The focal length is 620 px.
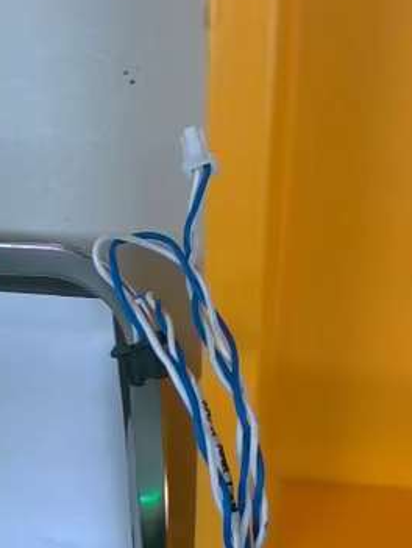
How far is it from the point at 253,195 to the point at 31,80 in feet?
0.359

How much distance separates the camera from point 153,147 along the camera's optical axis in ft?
0.734

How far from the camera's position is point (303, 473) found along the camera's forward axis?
0.249m

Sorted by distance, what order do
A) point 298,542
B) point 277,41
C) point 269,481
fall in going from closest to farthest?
1. point 277,41
2. point 298,542
3. point 269,481

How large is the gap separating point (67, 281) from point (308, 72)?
0.364ft

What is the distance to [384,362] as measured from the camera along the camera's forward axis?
0.230 m

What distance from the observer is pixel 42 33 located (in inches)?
8.63

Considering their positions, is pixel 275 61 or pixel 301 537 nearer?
pixel 275 61

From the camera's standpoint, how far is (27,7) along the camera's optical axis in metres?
0.218

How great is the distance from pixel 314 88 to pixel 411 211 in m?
0.053

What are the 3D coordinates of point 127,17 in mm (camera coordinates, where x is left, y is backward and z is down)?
(25, -213, -83)

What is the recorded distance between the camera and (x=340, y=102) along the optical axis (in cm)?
20.9

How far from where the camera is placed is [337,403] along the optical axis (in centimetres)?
23.8

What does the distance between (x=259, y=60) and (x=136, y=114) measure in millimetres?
83

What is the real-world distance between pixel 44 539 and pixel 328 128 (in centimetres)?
21.7

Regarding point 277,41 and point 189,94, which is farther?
point 189,94

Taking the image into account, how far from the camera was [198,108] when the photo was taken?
0.714ft

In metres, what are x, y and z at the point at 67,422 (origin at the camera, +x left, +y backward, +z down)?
(0.058, -0.256, 0.062)

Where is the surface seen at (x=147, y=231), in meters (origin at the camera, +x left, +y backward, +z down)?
(0.021, -0.232, -0.015)

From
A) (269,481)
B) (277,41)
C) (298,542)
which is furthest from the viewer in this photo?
(269,481)

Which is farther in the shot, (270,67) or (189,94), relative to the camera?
(189,94)

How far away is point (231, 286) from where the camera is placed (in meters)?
0.162

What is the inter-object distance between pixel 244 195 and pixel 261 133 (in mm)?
15
